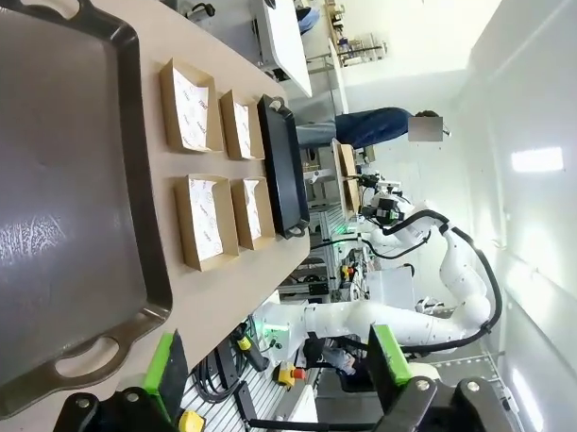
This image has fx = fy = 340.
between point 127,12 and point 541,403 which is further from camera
point 541,403
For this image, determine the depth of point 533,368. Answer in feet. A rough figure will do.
8 feet
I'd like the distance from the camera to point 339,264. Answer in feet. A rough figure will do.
9 feet
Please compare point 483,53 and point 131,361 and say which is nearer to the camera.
point 131,361
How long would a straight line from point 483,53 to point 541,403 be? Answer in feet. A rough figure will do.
12 feet
